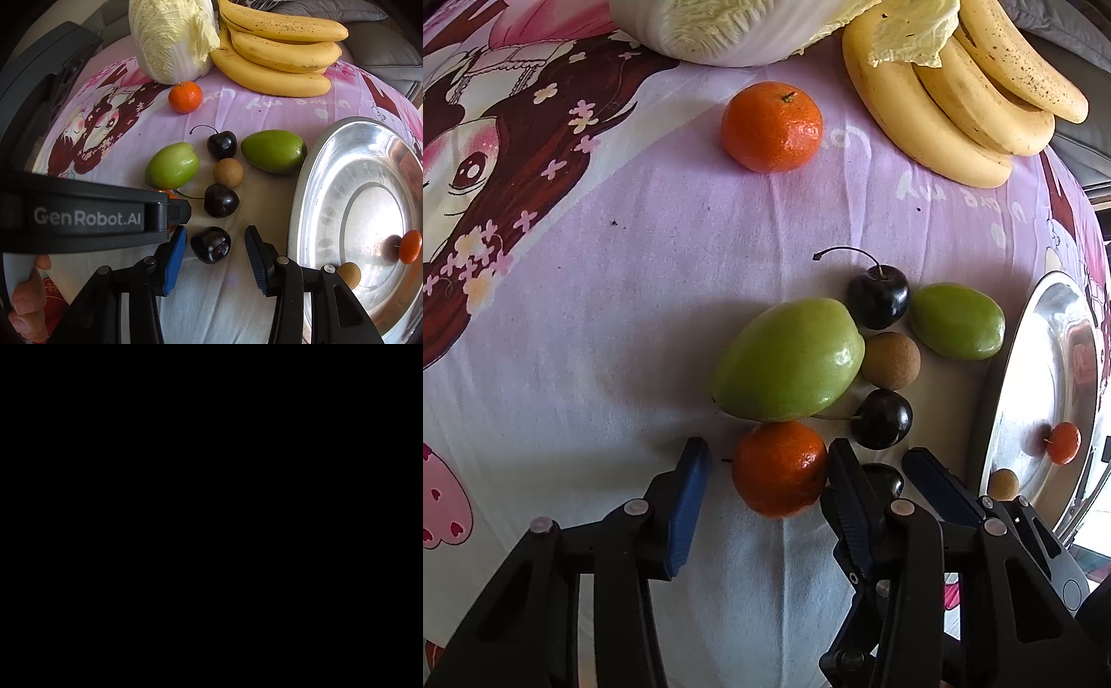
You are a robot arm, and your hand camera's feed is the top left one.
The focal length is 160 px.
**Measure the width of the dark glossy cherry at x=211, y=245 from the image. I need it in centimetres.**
2.9 centimeters

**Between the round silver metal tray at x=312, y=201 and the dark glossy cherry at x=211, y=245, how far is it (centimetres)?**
8.5 centimeters

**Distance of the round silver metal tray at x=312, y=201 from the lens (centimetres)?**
11.1 centimeters

